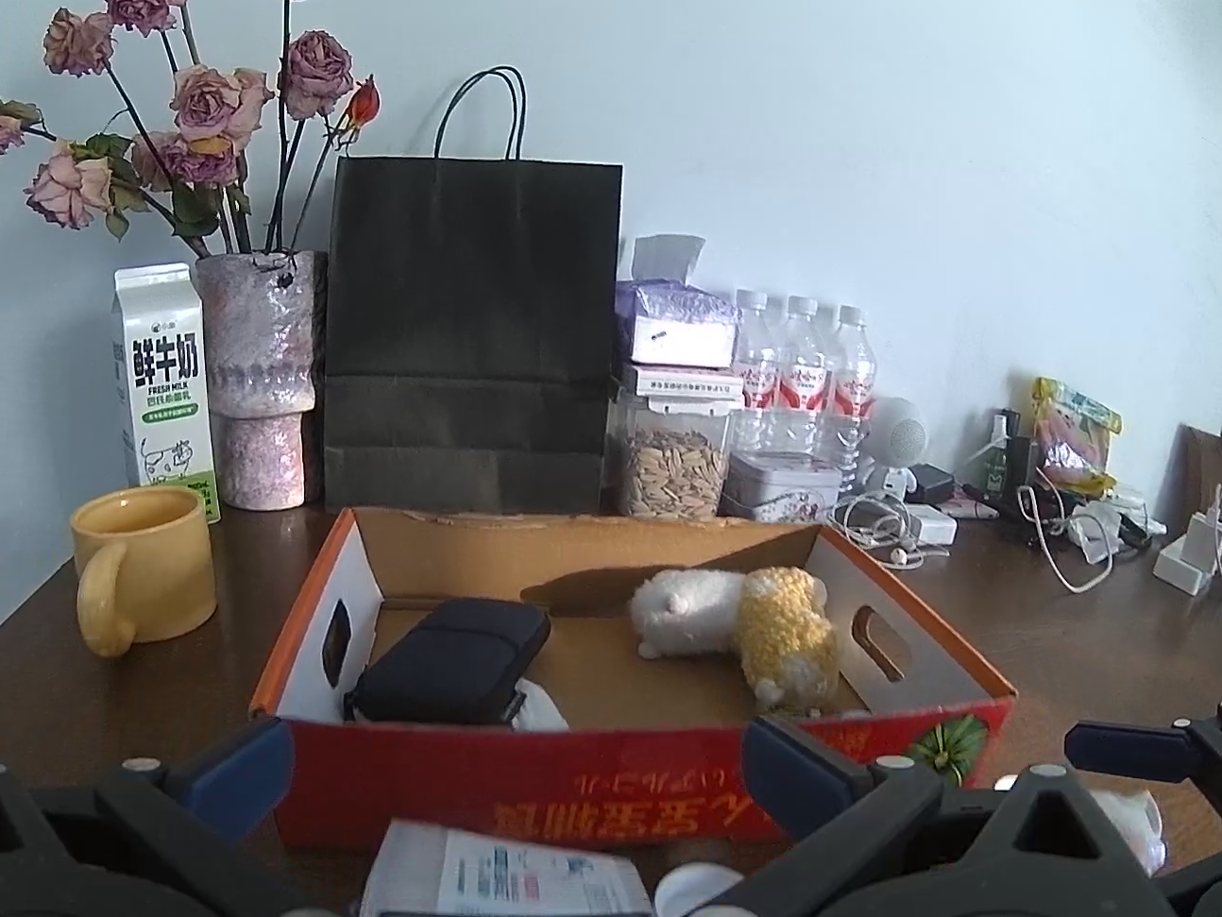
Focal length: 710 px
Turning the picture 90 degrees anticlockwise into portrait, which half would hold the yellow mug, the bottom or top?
Bottom
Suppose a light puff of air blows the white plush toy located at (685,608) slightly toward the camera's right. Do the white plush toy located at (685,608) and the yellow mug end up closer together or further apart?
Further apart
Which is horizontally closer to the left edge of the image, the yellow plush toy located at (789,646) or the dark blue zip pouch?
The dark blue zip pouch
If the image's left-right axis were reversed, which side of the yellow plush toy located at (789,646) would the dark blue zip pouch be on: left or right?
Right
